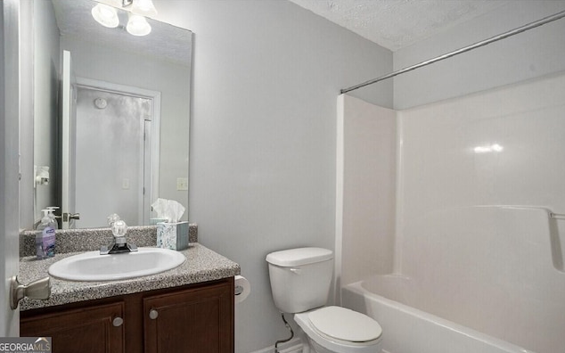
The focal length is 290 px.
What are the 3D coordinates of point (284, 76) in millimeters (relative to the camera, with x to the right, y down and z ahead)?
(16, -698, 2029)

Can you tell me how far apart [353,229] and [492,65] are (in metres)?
1.58

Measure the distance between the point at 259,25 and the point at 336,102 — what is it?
0.81m

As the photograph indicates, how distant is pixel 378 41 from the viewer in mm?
2579

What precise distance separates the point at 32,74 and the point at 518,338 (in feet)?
9.88

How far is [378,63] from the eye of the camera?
8.66 ft

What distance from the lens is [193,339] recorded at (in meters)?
1.09

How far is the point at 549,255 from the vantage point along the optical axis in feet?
5.86

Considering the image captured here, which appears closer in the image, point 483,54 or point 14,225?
point 14,225

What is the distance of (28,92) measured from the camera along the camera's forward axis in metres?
1.21

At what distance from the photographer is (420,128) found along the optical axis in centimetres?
250

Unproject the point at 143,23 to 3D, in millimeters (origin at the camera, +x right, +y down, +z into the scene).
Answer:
(-718, -793, 1515)

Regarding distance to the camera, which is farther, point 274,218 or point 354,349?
point 274,218

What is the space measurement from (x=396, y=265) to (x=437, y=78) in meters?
1.64

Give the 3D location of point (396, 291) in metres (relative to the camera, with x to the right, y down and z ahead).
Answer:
(0.94, 0.95, 2.41)

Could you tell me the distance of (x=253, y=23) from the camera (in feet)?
6.19

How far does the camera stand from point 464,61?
2269 mm

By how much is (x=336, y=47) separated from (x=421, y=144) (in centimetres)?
108

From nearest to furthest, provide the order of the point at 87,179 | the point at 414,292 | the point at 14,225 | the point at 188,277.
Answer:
the point at 14,225 < the point at 188,277 < the point at 87,179 < the point at 414,292

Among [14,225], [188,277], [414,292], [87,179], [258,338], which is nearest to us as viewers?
[14,225]

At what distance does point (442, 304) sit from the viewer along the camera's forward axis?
224 cm

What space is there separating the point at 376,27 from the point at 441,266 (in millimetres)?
1964

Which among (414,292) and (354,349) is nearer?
(354,349)
